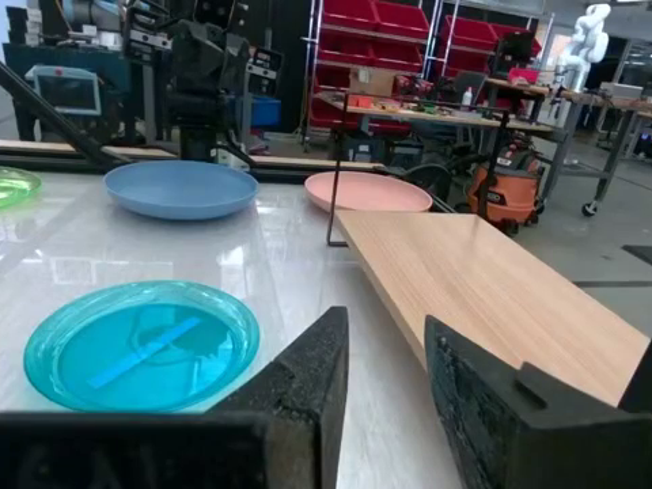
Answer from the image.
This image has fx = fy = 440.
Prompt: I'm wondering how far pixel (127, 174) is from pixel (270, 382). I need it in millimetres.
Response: 581 mm

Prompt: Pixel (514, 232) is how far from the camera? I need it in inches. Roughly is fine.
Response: 117 in

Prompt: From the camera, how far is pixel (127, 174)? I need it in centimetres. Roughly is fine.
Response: 58 cm

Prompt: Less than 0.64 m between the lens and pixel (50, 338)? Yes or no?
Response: yes

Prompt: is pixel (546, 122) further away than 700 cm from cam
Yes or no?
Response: no

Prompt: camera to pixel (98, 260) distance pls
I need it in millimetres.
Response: 437 mm

